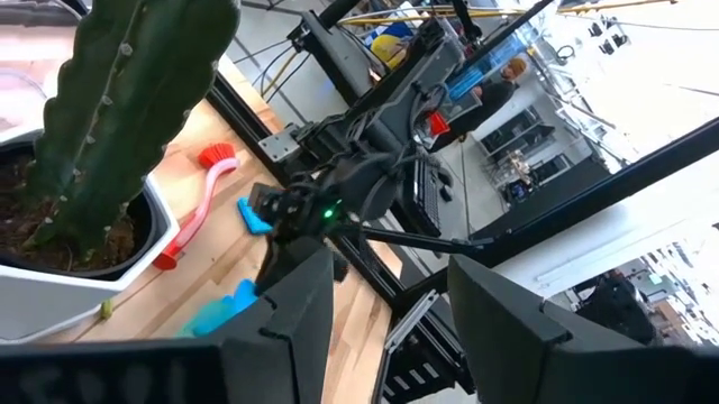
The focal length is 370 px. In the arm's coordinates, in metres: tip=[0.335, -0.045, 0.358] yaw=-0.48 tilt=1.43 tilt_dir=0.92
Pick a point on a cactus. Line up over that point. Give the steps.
Cactus: pixel (136, 77)
Spot straight below the gripper: below the image
Gap right in the image: about -0.102 m
Gap up in the image: about 0.105 m
Image right, in the arm's axes = (cos(yaw), sin(yaw)) = (cos(-0.48), sin(-0.48)) = (0.887, -0.462)
Image up, in the arm's axes = (-sin(yaw), cos(yaw)) = (0.462, 0.887)
Move = gap right * image right + gap up * image up = -0.102 * (0.887, -0.462) + 0.105 * (0.462, 0.887) = (-0.042, 0.140) m
Goal = tip + move = (0.335, -0.045) + (-0.042, 0.140) = (0.293, 0.095) m
Distance to move = sqrt((-0.042)^2 + 0.140^2) = 0.146 m
Lined up to begin with (within 0.02 m)? 0.146 >= 0.02, so no
